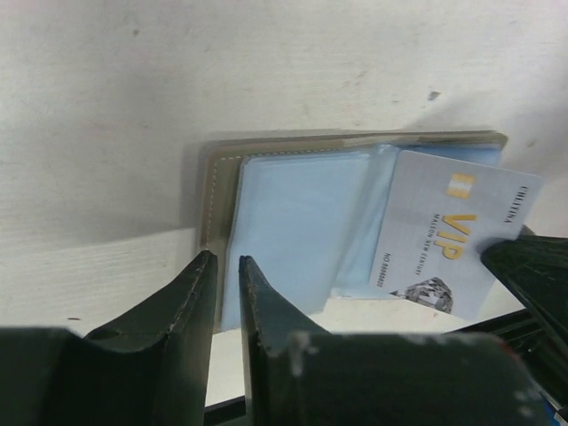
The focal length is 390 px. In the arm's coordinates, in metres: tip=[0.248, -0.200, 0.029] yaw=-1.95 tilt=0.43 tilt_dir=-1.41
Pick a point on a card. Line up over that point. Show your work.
Card: pixel (459, 201)
Spot straight below the gripper: (212, 233)
Error right in the picture: about 0.105 m
Error up in the picture: about 0.007 m
Picture right, in the arm's axes = (cos(yaw), sin(yaw)) = (cos(-1.95), sin(-1.95)) = (-0.370, -0.929)
Picture up, in the arm's axes = (-sin(yaw), cos(yaw)) = (0.929, -0.370)
Move = error right * picture right + error up * picture up = 0.105 * (-0.370, -0.929) + 0.007 * (0.929, -0.370) = (-0.032, -0.100) m
New position = tip + move = (0.248, -0.200) + (-0.032, -0.100) = (0.216, -0.300) m
Distance to move = sqrt((-0.032)^2 + (-0.100)^2) = 0.105 m
Lined up already (within 0.02 m)? 0.105 >= 0.02, so no
